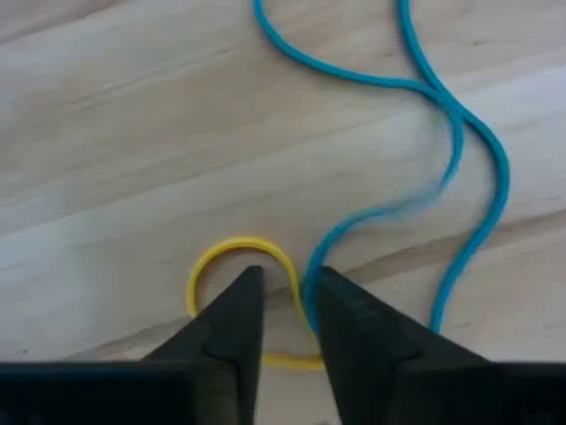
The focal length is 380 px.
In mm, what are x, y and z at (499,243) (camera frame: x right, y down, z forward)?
(60, 9, 110)

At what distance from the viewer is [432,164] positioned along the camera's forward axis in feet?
0.34

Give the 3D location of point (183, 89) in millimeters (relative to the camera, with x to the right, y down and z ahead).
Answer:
(-25, -31, 94)

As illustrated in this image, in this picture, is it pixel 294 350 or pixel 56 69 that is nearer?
pixel 56 69

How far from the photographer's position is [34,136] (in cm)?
9.4

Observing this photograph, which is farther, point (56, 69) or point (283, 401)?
point (283, 401)

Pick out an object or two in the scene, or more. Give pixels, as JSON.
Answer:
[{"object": "blue band", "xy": [452, 155]}, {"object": "small yellow rubber band", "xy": [229, 253]}]

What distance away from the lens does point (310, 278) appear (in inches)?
4.16

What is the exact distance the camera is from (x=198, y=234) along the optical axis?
0.10 m

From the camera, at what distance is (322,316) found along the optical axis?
9.0 centimetres

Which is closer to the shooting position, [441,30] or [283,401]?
[441,30]

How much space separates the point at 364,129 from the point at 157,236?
62 mm

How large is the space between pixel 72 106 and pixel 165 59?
2.7 centimetres

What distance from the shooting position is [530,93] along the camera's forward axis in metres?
0.10

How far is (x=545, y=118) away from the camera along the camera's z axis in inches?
4.01

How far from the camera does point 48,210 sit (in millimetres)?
99

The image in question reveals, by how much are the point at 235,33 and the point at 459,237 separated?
80 millimetres

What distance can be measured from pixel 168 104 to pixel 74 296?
6.0 centimetres
